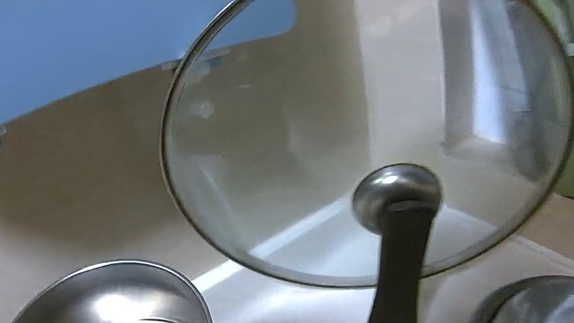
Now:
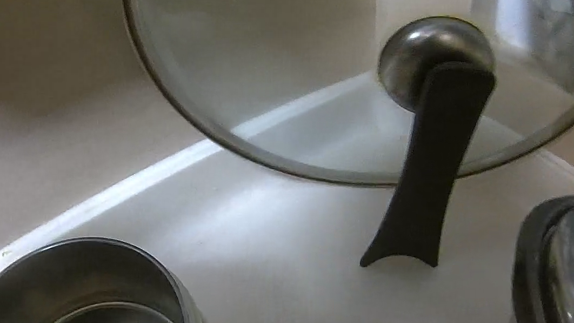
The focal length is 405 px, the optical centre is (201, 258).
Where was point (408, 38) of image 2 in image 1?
[373, 183]
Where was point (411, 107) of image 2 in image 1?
[378, 233]
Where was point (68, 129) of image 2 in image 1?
[123, 257]
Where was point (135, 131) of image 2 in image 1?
[174, 257]
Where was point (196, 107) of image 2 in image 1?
[220, 236]
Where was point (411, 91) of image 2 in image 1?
[376, 223]
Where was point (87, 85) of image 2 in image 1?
[136, 223]
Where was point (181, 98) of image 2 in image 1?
[209, 231]
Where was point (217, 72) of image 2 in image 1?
[236, 207]
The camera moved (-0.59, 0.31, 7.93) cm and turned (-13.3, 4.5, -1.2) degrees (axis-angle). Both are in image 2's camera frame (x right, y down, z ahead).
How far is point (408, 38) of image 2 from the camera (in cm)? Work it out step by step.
Match in image 1: (373, 183)
Lens distortion: too large to triangulate
Estimated depth ≈ 15.2 cm
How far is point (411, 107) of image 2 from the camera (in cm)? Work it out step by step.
Match in image 1: (378, 233)
Lens distortion: too large to triangulate
Estimated depth ≈ 18.1 cm
